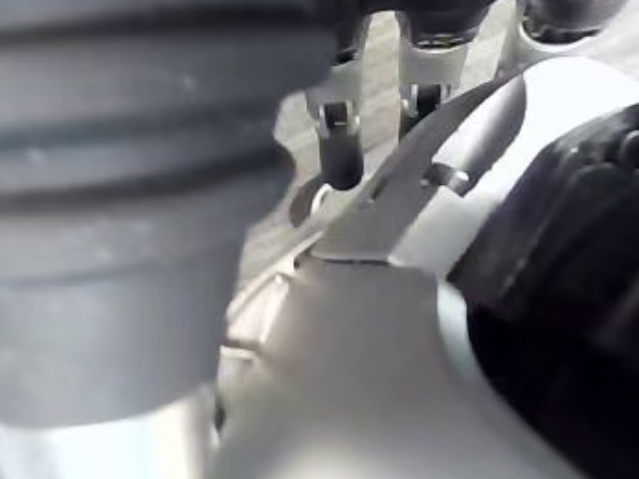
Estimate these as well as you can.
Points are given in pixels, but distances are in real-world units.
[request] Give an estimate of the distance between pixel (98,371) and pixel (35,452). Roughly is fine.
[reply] 15 millimeters
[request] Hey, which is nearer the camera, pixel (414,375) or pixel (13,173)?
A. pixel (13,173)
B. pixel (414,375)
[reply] A
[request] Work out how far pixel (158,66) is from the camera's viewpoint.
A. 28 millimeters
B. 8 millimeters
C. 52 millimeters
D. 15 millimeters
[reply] C
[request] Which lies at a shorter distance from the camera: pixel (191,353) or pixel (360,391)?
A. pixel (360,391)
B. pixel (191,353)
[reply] B
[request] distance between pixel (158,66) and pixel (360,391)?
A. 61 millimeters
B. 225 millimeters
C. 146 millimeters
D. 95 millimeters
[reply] A
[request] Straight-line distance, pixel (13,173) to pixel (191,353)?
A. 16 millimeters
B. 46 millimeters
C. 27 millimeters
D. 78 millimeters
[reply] C
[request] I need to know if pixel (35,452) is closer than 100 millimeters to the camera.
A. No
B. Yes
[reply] B
